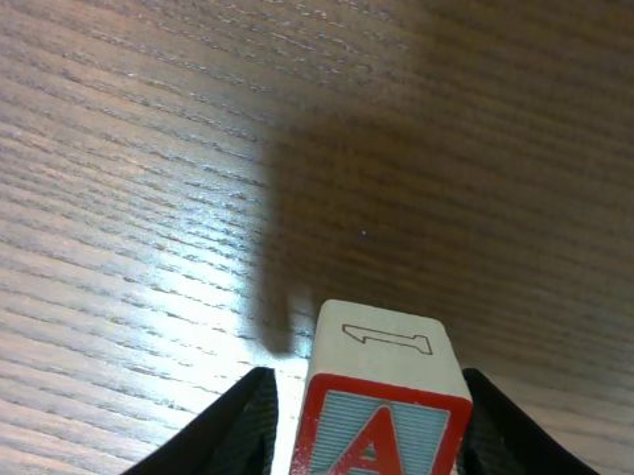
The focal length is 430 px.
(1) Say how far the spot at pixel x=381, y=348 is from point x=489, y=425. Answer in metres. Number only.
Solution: 0.02
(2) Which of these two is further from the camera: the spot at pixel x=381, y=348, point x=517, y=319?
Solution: point x=517, y=319
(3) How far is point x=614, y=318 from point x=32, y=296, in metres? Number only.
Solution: 0.14
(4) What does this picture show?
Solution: A pale block with a red-framed letter A on one face and an outlined shape on another sits between two black gripper fingers above a brown wood-grain surface.
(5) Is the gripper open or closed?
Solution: Partly open, around an object
